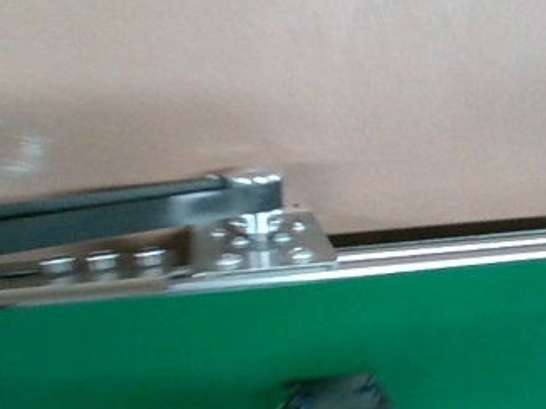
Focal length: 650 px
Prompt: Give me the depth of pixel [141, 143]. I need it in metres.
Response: Roughly 0.263 metres from the viewpoint.

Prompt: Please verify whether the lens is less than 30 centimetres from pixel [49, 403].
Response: yes

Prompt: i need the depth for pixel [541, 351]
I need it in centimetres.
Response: Looks like 22.8 centimetres.

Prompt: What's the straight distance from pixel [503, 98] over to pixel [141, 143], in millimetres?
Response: My estimate is 150 millimetres.

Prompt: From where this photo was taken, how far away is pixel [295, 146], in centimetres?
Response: Its depth is about 27.0 centimetres.

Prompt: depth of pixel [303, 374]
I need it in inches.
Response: 8.7 inches.

